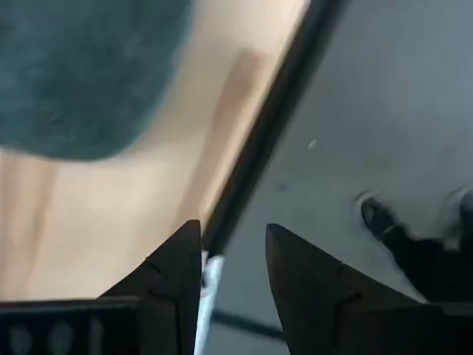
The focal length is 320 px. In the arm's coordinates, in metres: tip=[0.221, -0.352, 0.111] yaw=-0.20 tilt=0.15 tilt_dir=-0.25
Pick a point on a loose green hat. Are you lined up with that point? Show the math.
Loose green hat: at (39, 69)
Where the gripper would land: (200, 154)
Error right in the image ≈ -0.089 m
Error up in the image ≈ 0.052 m
Image right, in the arm's axes = (cos(yaw), sin(yaw)) = (cos(-0.20), sin(-0.20)) = (0.980, -0.199)
Image up, in the arm's axes = (-sin(yaw), cos(yaw)) = (0.199, 0.980)
Move = error right * image right + error up * image up = -0.089 * (0.980, -0.199) + 0.052 * (0.199, 0.980) = (-0.077, 0.069) m
Target = tip + move = (0.221, -0.352) + (-0.077, 0.069) = (0.144, -0.283) m
Length of the move = sqrt((-0.077)^2 + 0.069^2) = 0.103 m
Lined up (within 0.02 m)? 0.103 >= 0.02, so no
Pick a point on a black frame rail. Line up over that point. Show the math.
Black frame rail: at (270, 129)
Where the gripper would land: (200, 154)
Error right in the image ≈ 0.045 m
Error up in the image ≈ 0.015 m
Image right, in the arm's axes = (cos(yaw), sin(yaw)) = (cos(-0.20), sin(-0.20)) = (0.980, -0.199)
Image up, in the arm's axes = (-sin(yaw), cos(yaw)) = (0.199, 0.980)
Move = error right * image right + error up * image up = 0.045 * (0.980, -0.199) + 0.015 * (0.199, 0.980) = (0.047, 0.006) m
Target = tip + move = (0.221, -0.352) + (0.047, 0.006) = (0.268, -0.346) m
Length of the move = sqrt(0.047^2 + 0.006^2) = 0.047 m
Lined up before moving (within 0.02 m)? 0.047 >= 0.02, so no
